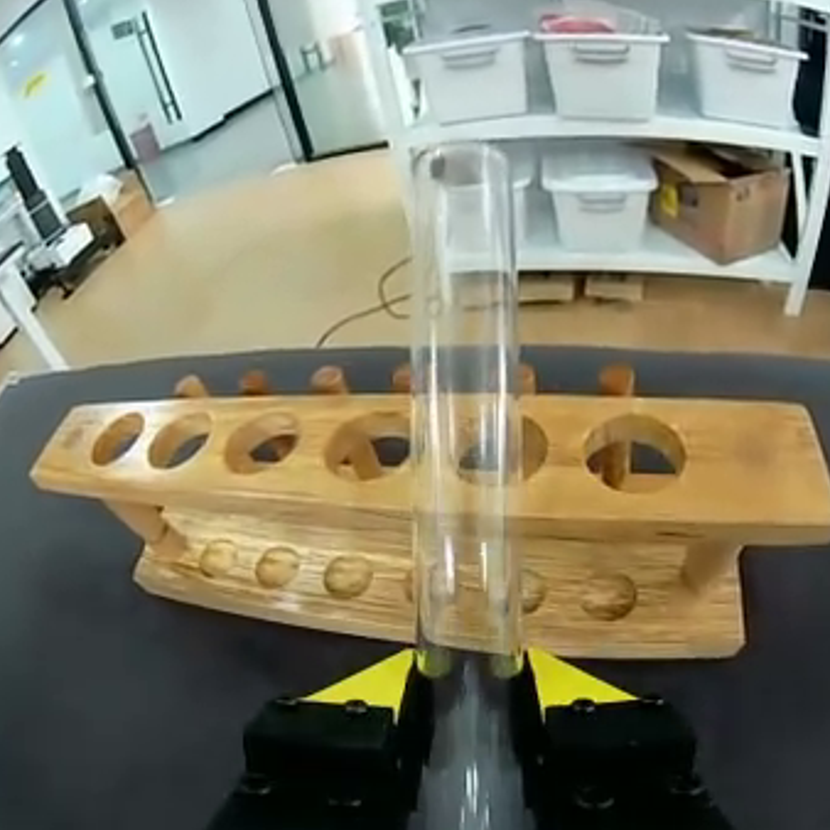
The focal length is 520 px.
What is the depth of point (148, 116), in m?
2.982
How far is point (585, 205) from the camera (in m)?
1.245
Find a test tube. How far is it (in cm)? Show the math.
Position in the image: (465, 440)
Opposite edges: (416, 562), (519, 562)
Apparent size = 519 - 416 = 103 px
Physical size ≈ 1.9 cm
Distance = focal length × physical size / apparent size = 520 × 1.9 / 103 = 9.6 cm
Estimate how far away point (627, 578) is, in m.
0.161
